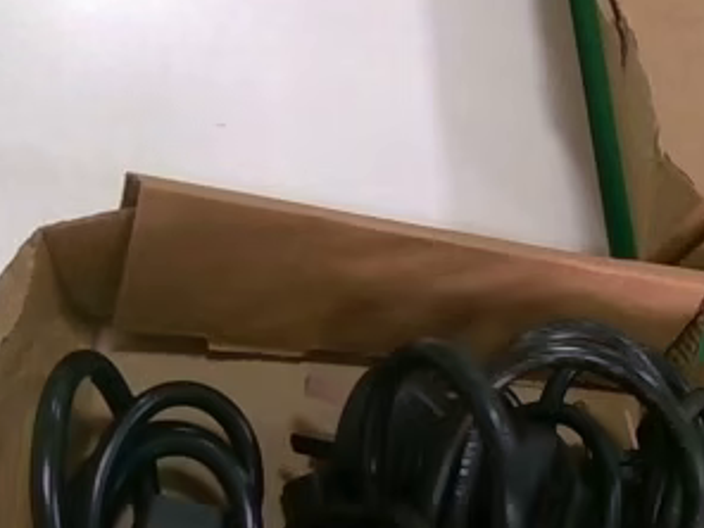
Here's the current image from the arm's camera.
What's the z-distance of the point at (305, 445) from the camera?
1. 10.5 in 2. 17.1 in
1
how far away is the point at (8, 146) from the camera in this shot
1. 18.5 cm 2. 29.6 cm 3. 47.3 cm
2
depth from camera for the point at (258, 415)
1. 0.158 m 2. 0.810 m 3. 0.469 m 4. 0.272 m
4
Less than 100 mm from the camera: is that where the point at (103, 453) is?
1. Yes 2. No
2
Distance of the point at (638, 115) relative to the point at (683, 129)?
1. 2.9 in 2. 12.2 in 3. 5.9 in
1
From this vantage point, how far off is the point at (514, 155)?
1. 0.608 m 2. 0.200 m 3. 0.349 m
3
